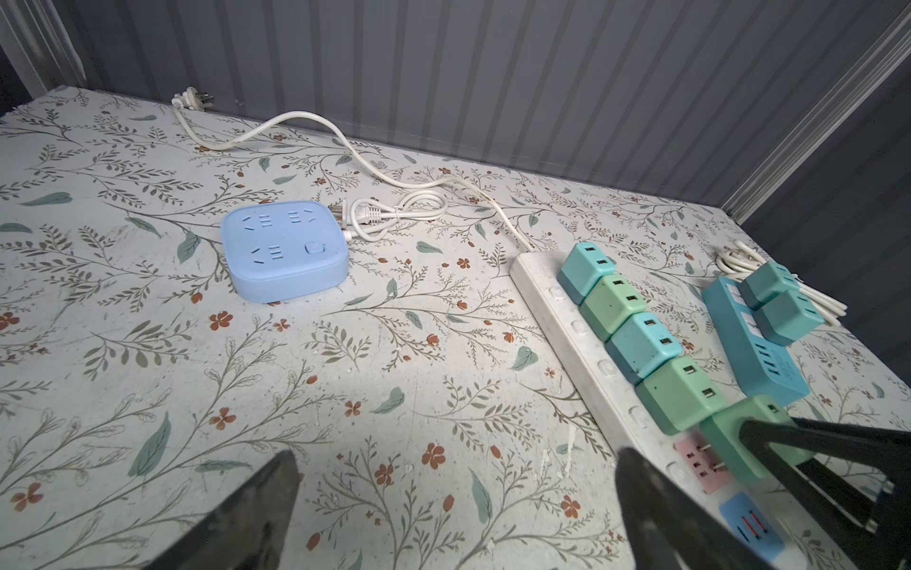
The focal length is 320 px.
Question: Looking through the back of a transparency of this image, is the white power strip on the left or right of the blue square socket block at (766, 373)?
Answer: right

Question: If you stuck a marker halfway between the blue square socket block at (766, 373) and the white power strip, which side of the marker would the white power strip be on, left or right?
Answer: left

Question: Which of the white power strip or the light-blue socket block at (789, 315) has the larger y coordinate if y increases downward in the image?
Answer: the white power strip

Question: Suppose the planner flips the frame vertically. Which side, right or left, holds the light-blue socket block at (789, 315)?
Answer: right

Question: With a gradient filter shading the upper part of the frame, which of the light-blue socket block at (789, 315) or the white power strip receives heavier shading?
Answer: the light-blue socket block

